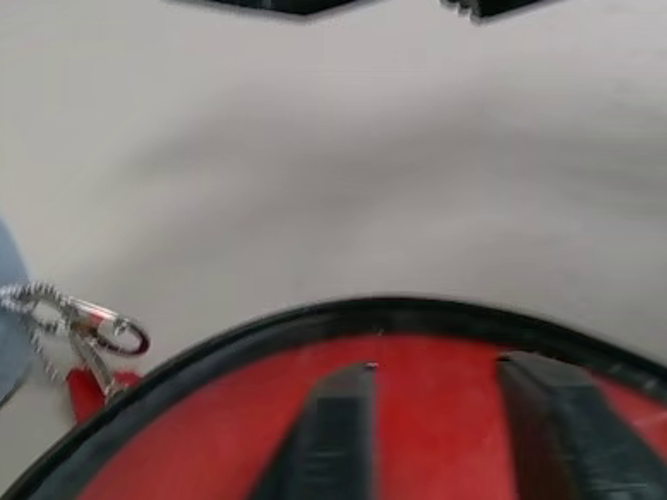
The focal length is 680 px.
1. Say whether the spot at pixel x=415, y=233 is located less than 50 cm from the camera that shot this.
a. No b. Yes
b.
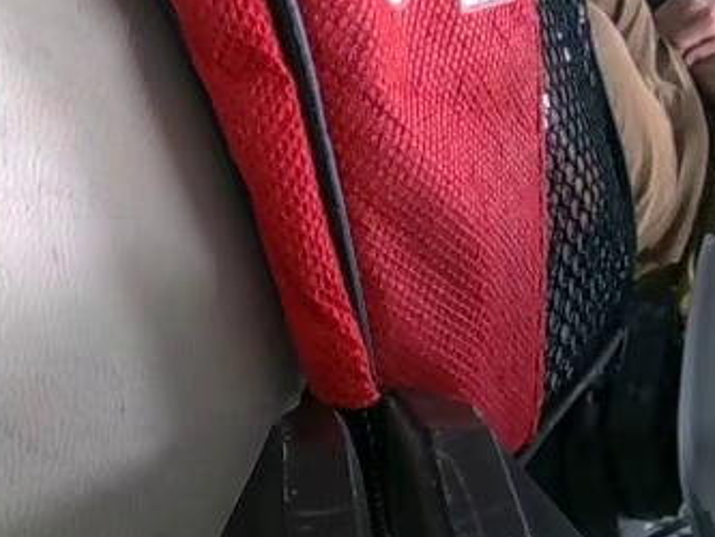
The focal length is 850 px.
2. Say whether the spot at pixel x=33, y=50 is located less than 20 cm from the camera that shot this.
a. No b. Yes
b.
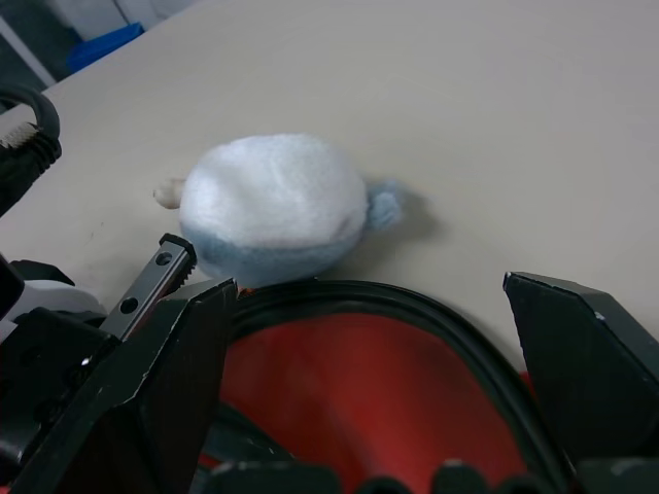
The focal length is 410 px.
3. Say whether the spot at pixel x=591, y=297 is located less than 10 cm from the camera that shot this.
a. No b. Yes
b.
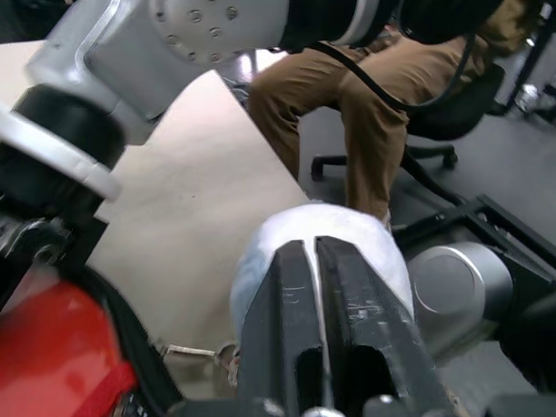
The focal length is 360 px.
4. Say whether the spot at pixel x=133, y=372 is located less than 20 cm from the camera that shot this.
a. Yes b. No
a.
